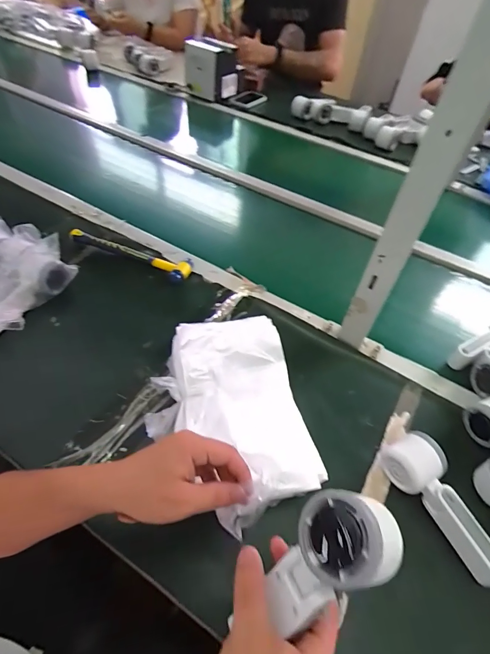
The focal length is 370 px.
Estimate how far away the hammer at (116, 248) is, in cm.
68.9
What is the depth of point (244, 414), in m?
0.435
